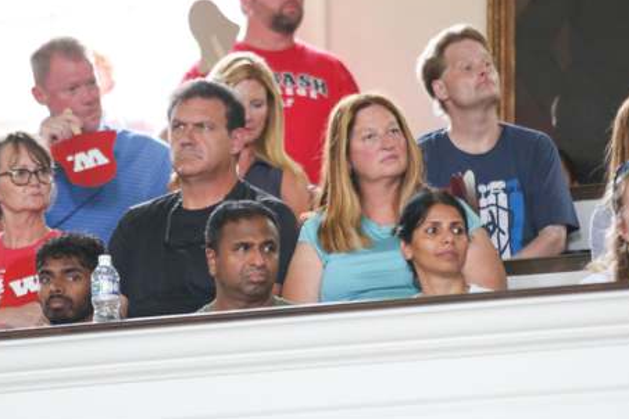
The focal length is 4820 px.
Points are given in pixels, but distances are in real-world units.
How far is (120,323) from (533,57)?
5.09 metres

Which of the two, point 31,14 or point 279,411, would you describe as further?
point 31,14

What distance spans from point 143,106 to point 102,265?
527 cm

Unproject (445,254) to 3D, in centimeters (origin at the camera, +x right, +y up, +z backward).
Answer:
(32, -11, -1185)

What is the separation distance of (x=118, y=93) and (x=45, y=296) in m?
5.17

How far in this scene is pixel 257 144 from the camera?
1367cm

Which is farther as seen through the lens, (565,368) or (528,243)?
(528,243)

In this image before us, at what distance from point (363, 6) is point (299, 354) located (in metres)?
5.74

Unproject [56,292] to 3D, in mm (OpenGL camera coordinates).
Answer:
(-656, -210, -12239)

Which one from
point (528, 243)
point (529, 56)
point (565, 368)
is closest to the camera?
point (565, 368)

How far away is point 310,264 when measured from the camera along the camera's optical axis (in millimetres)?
12214

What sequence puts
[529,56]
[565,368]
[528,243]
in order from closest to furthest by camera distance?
[565,368] < [528,243] < [529,56]

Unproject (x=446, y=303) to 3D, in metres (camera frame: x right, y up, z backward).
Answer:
(0.30, -0.22, -11.05)

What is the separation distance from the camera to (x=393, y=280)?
12.1 meters

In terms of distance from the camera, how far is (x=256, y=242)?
11919mm

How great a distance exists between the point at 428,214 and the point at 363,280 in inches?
12.6

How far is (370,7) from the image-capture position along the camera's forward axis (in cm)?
1685

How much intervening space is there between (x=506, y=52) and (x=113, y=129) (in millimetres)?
2087

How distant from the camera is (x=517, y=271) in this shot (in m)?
13.3

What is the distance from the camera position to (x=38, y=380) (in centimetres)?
1152

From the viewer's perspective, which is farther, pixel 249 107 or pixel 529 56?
pixel 529 56

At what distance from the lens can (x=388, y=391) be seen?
11.1 metres

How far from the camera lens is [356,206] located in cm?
1238
